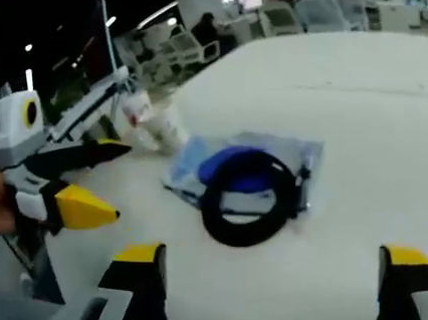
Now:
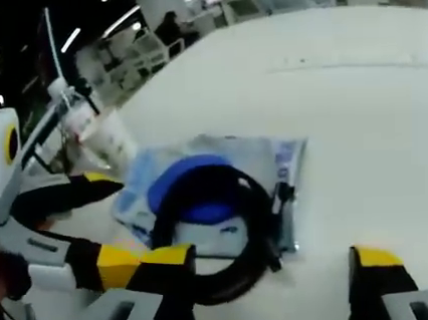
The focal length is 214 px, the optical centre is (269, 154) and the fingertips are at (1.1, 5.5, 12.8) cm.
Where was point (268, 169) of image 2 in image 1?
[295, 158]
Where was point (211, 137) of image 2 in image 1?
[253, 134]
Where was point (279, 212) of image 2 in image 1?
[300, 185]
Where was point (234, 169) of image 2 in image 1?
[269, 155]
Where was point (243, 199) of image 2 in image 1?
[275, 177]
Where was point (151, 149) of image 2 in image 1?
[200, 137]
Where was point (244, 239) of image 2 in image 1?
[273, 202]
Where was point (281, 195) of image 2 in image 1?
[302, 174]
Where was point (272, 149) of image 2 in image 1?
[299, 146]
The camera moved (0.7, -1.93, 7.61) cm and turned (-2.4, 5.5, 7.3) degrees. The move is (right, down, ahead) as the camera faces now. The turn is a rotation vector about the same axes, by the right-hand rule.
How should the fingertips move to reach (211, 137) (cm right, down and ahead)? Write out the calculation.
Same point in image 1: (253, 134)
Lens distortion: too large to triangulate
Estimated depth ≈ 22.9 cm
Right of the camera ≈ -6.4 cm
Down from the camera ≈ -1.8 cm
Offset = (right, down, depth) − fingertips = (-6.4, -1.8, 22.9) − (1.1, 5.5, 12.8) = (-7.5, -7.3, 10.1) cm
Between the fingers? no
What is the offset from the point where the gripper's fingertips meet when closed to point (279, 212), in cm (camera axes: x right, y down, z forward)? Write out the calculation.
Same point in image 1: (300, 185)
Lens distortion: small
With the camera's turn undone = (300, 185) rotated by (2.4, -5.5, -7.3) degrees = (282, 173)
Parallax in y = 173 − 212 = -39 px
Pixels from centre = 173 − 154 = 19 px
Depth = (focal length × move down − pixels from centre × move ahead) / parallax = (214 × (-1.93) − 19 × 7.61) / (-39) = (-413.02 − 144.59) / (-39) = -557.61 / (-39) = 14.3 cm
Right of the camera = (x − centre x) × depth / focal length = (279 − 269) × 14.3 / 214 = 0.7 cm
Down from the camera = (y − centre y) × depth / focal length = (212 − 154) × 14.3 / 214 = 3.9 cm
Offset = (right, down, depth) − fingertips = (0.7, 3.9, 14.3) − (1.1, 5.5, 12.8) = (-0.4, -1.6, 1.5) cm
Between the fingers? no
